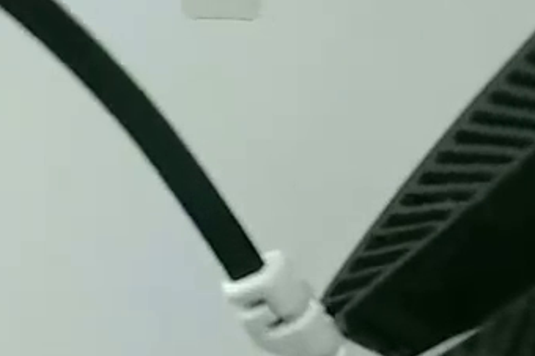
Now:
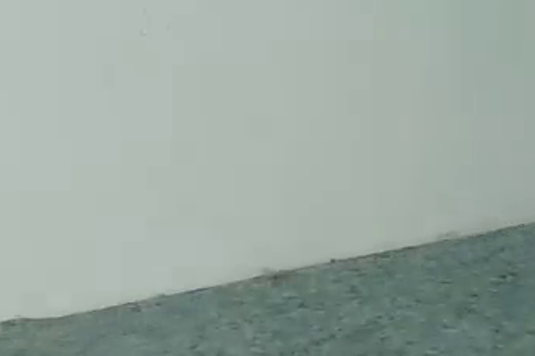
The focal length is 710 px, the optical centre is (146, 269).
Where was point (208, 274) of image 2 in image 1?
out of view
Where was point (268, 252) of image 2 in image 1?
out of view
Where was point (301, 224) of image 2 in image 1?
out of view
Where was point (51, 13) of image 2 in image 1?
out of view
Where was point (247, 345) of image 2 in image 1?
out of view
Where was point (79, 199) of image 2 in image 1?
out of view
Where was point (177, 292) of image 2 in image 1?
out of view
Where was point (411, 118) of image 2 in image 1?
[230, 344]
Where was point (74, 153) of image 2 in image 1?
out of view
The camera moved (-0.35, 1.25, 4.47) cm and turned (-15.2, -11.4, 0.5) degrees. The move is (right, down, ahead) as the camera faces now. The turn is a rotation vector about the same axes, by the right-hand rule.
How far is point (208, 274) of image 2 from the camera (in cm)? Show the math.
Same point in image 1: out of view, so can't triangulate
Estimated depth ≈ 50.1 cm
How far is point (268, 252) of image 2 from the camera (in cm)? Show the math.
Same point in image 1: out of view, so can't triangulate
Estimated depth ≈ 49.7 cm
